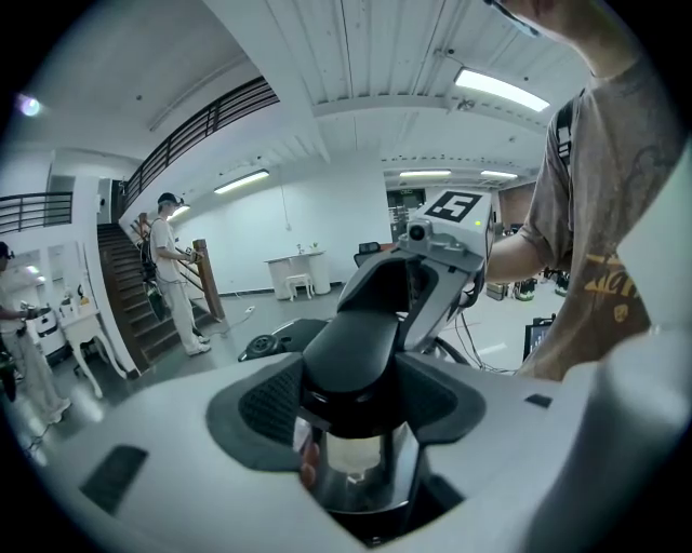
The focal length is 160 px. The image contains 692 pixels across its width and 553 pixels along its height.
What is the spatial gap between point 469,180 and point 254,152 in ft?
18.71

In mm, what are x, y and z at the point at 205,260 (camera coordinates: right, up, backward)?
(-2123, 199, -2000)

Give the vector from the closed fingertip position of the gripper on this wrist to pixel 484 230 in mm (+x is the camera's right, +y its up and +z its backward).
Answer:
(115, 92, -7)

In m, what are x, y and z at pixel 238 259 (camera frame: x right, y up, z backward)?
(-2.464, 0.324, -3.298)

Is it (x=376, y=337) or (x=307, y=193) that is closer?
(x=376, y=337)

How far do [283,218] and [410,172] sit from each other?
282.5cm

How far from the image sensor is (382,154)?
295.3 centimetres

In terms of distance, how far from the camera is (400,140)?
7.943 feet

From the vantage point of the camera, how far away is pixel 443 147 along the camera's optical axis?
2557 millimetres

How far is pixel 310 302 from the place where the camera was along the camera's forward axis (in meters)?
2.55

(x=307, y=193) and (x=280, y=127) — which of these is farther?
(x=307, y=193)

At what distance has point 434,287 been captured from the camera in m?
0.12

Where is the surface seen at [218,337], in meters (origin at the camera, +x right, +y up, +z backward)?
(-1.614, -0.807, -1.666)

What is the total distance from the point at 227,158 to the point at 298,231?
6.043ft

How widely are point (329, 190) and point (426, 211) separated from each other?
3124 millimetres

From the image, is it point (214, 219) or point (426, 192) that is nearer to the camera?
point (214, 219)

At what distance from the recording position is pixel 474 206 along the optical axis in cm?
13.4

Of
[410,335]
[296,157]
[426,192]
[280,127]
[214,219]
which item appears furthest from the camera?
[426,192]

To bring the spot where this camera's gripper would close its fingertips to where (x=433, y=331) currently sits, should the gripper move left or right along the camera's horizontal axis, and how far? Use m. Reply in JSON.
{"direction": "right", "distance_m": 0.052}

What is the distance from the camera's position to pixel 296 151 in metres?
2.46

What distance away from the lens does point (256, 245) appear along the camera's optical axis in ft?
10.50

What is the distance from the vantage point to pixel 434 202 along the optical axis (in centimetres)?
17.3

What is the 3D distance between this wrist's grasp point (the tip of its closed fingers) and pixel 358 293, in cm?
5.7

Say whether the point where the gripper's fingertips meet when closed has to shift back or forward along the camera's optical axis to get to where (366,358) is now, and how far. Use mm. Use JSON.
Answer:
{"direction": "back", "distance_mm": 22}

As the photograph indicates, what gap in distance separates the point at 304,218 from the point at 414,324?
3238mm

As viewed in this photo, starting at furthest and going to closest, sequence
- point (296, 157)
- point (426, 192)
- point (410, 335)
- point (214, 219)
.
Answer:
point (426, 192)
point (214, 219)
point (296, 157)
point (410, 335)

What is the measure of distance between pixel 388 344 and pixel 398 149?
381.8 centimetres
